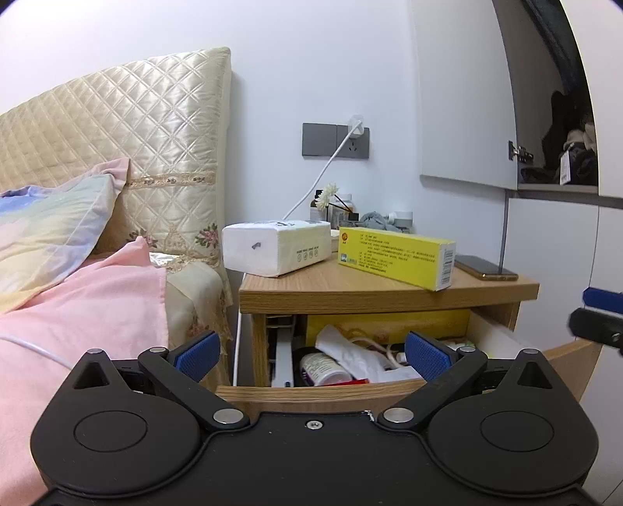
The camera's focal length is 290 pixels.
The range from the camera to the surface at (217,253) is 59.7 cm.
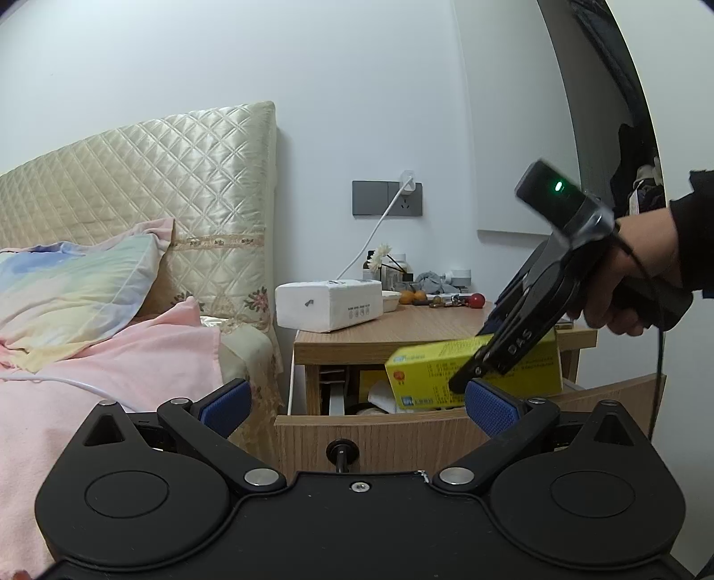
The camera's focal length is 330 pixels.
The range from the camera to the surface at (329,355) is 34.3 cm.
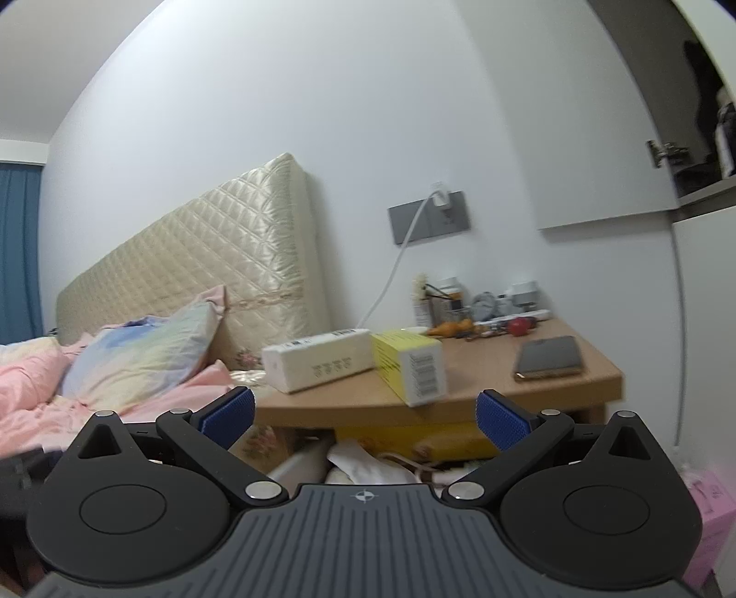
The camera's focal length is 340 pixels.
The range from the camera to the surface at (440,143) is 68.1 cm.
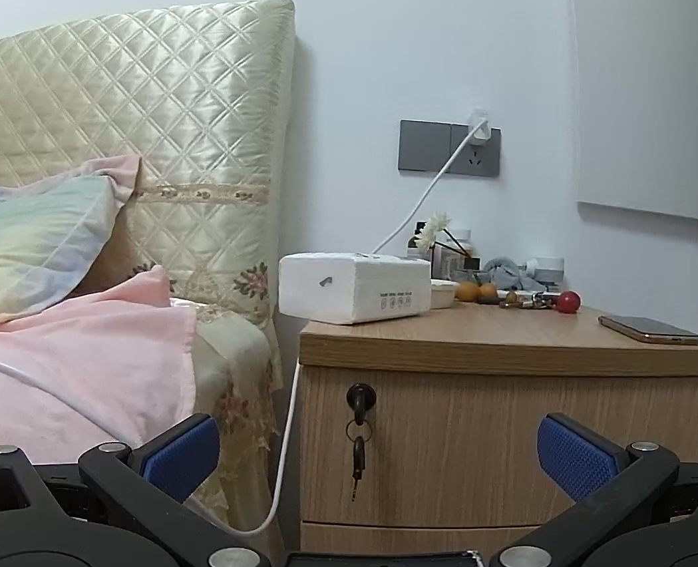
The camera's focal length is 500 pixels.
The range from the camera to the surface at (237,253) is 68.6 cm.
